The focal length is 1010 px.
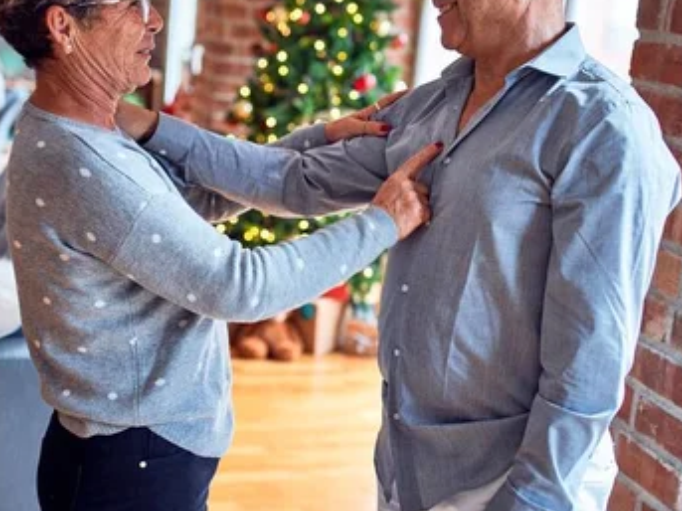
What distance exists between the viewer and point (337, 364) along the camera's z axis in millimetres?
4329

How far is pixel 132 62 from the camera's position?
1.39 m

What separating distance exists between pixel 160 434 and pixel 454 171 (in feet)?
1.84

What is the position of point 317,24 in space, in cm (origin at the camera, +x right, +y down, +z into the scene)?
(-10, -95, 412)

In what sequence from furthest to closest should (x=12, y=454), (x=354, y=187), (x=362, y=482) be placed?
(x=362, y=482), (x=12, y=454), (x=354, y=187)

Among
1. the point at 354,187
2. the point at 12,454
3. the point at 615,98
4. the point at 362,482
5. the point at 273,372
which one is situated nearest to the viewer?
the point at 615,98

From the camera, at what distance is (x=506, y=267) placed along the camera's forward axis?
51.7 inches

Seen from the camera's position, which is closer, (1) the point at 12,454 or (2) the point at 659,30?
(2) the point at 659,30

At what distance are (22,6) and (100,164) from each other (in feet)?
0.79

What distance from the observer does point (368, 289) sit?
4.40m

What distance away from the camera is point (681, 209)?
1764 millimetres

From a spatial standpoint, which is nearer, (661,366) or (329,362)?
(661,366)

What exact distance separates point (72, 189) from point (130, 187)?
0.26 ft

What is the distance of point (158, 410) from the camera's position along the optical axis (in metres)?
1.43

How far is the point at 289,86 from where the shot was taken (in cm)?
412

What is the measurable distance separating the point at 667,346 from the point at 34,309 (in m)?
1.07

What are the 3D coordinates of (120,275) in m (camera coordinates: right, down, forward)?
(-0.30, 0.03, 1.35)

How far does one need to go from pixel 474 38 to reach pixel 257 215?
2868 millimetres

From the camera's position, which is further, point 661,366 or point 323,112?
point 323,112

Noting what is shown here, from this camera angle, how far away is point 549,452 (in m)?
1.28

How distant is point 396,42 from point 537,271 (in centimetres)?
305

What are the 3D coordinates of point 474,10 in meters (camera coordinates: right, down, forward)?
(0.18, -0.33, 1.36)

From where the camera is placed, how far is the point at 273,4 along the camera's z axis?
4563 millimetres
